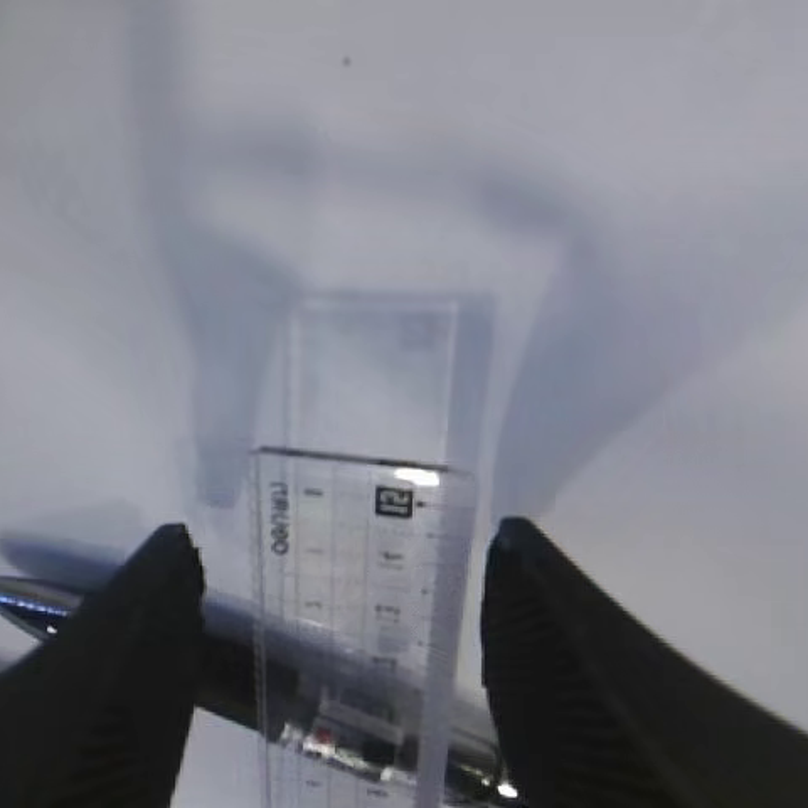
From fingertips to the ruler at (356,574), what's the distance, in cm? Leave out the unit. 0.8
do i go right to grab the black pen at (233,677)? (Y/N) N
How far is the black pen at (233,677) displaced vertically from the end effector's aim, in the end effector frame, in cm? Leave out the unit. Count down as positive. +2.9
